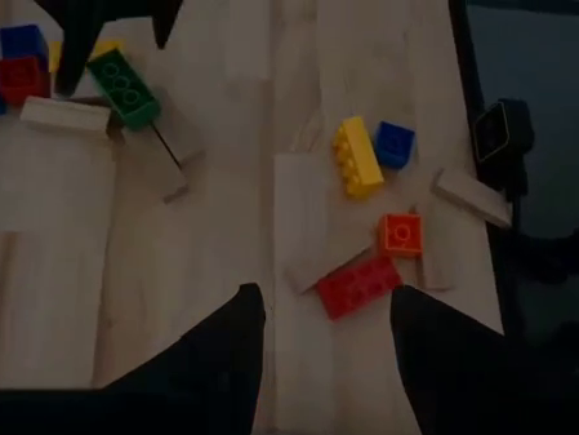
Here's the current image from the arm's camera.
Which of the orange brick @ (401, 236) or the yellow brick @ (352, 149) would a wiper moving downward from the image's top border reach sooner?

The yellow brick.

Would turning the camera left reduce the error in centring the orange brick @ (401, 236)?

No.

